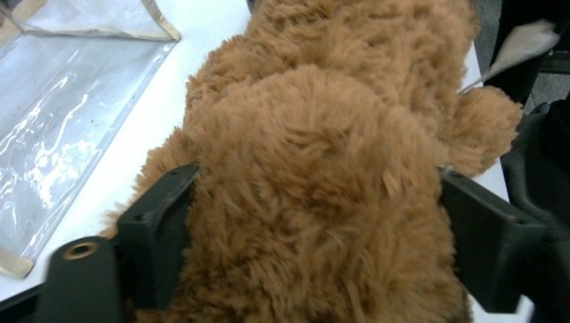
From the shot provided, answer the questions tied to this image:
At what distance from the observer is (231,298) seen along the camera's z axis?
7.4 cm

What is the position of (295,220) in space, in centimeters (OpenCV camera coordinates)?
(0.3, 1.6, 7.7)

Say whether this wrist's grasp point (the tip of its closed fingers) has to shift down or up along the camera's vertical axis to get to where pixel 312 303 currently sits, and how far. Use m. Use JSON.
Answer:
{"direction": "down", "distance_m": 0.028}

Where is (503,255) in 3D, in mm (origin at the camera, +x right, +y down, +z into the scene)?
(50, 22, 66)

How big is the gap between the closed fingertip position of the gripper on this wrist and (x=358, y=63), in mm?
52

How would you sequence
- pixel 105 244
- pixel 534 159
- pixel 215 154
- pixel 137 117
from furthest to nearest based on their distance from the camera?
pixel 534 159
pixel 137 117
pixel 215 154
pixel 105 244

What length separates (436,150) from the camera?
9.1 centimetres

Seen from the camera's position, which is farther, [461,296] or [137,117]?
[137,117]

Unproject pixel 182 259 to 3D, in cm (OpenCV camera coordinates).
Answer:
(-2.7, 2.6, 7.7)

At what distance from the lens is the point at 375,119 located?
8.8 centimetres

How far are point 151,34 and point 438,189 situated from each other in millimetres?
319

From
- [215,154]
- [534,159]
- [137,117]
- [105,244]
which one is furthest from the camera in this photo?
[534,159]

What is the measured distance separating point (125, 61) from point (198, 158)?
26.3 centimetres

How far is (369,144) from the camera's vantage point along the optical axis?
84mm

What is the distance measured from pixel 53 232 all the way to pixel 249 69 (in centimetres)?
18.8

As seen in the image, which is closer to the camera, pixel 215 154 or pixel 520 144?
pixel 215 154

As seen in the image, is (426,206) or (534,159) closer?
(426,206)

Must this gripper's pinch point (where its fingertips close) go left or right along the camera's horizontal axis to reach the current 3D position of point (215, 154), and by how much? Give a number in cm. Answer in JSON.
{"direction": "left", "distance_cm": 3.2}

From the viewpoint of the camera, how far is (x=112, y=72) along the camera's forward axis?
11.37 inches

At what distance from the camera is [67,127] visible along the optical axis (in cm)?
25.6

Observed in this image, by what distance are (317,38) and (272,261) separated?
0.352ft

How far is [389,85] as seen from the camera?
0.361ft

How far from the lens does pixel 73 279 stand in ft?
0.17

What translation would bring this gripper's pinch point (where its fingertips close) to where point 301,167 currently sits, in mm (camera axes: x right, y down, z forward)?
(-6, -5, -31)

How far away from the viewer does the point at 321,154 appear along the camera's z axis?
8.2 cm

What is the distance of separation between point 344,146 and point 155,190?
0.05 metres

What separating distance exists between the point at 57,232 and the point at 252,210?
7.95 inches
